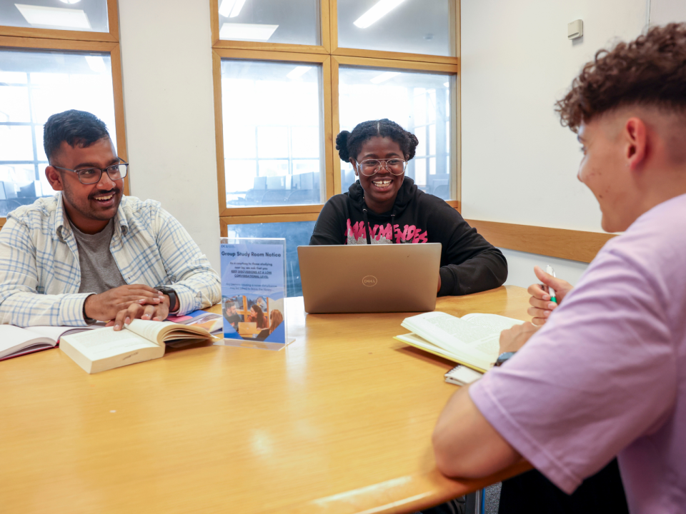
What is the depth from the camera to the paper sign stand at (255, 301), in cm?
117.3
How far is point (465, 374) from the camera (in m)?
0.923
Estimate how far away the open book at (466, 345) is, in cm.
109.8
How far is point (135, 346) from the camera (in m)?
1.150
